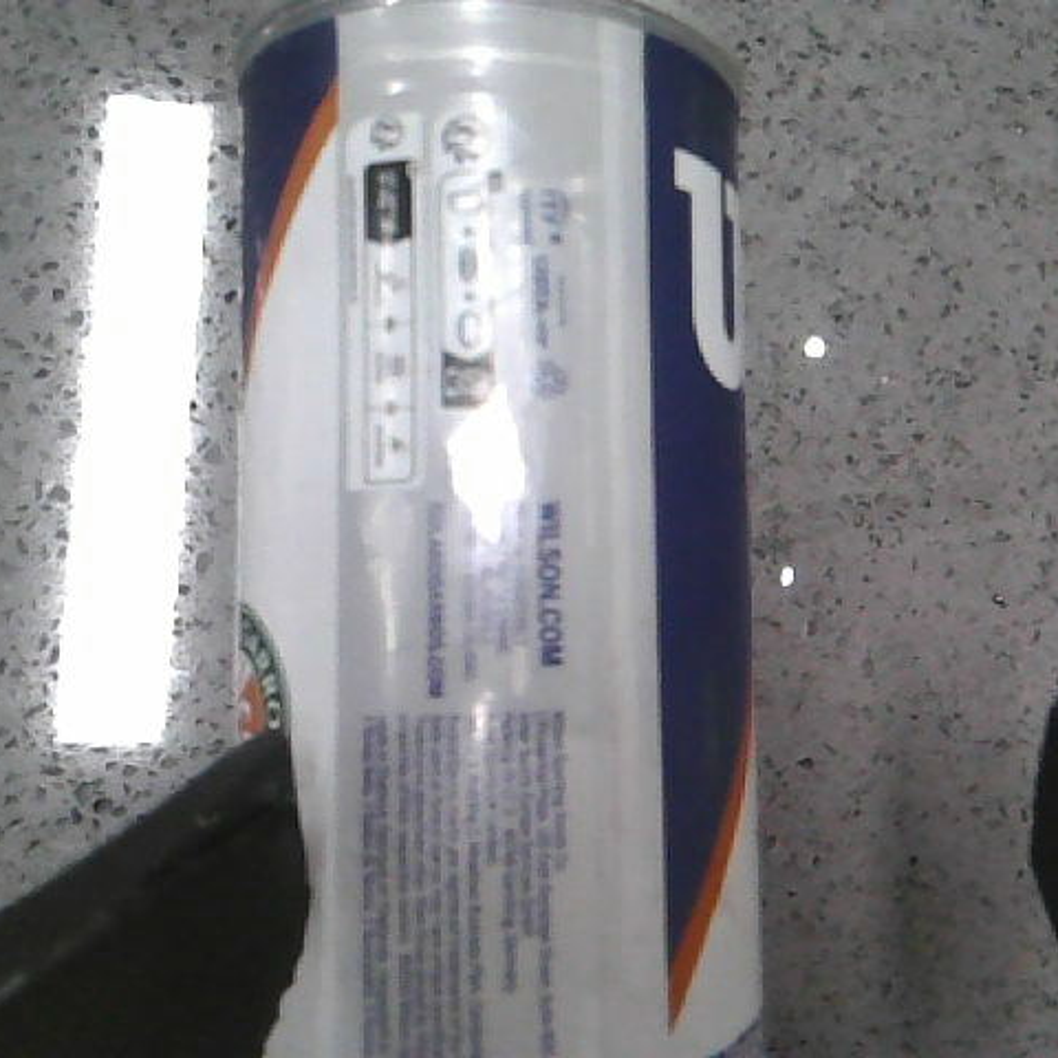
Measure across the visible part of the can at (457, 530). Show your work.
True span ≈ 5.5 cm
Edge pixels: (241, 536), (746, 524)
Span in pixels = sqrt((746 - 241)^2 + (536 - 524)^2) = 505 px
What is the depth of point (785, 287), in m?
0.204
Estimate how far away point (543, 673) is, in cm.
10.7
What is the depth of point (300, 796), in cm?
10.6
